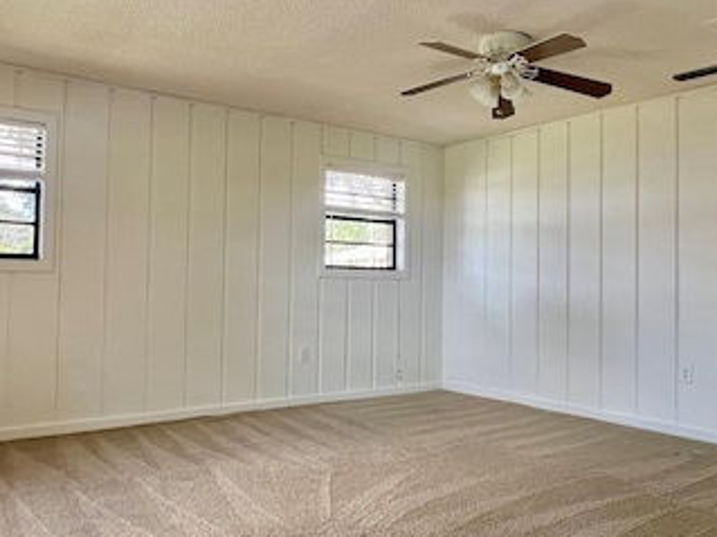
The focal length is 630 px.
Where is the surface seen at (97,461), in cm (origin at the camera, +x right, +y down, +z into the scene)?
(-166, 123, 401)

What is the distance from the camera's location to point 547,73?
3.77 m

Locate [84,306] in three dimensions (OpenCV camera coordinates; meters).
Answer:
(-2.11, 0.29, 4.81)

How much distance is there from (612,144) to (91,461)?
15.7 ft

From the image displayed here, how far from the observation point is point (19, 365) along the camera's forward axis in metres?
4.55

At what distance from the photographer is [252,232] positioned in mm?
5684

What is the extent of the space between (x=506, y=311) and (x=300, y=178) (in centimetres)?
245

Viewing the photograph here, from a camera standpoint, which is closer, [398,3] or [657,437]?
[398,3]

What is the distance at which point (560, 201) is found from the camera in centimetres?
587

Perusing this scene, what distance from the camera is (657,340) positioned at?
517 centimetres

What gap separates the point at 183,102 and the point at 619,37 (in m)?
3.41

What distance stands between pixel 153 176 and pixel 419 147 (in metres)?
2.99

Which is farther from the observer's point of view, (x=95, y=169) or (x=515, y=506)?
(x=95, y=169)

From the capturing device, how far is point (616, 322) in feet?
17.8

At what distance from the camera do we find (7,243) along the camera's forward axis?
15.0 ft

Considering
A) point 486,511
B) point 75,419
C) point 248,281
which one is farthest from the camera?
point 248,281

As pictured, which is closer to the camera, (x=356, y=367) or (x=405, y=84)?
(x=405, y=84)

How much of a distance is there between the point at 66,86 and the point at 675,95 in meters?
4.78

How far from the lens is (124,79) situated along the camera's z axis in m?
4.83

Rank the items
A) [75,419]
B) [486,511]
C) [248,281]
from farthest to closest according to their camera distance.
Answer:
[248,281] → [75,419] → [486,511]

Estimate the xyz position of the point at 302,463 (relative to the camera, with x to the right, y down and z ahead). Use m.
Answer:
(-0.36, 1.25, 4.04)

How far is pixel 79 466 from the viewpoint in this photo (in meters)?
3.91

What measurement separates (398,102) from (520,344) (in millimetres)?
2649
